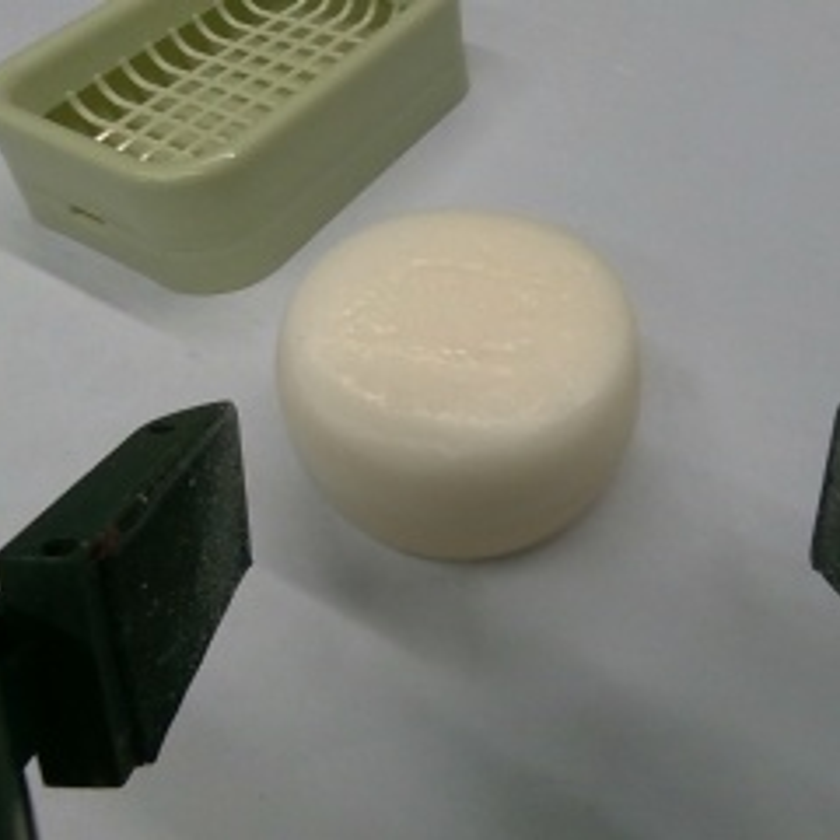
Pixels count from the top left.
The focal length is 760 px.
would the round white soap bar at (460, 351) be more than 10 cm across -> No
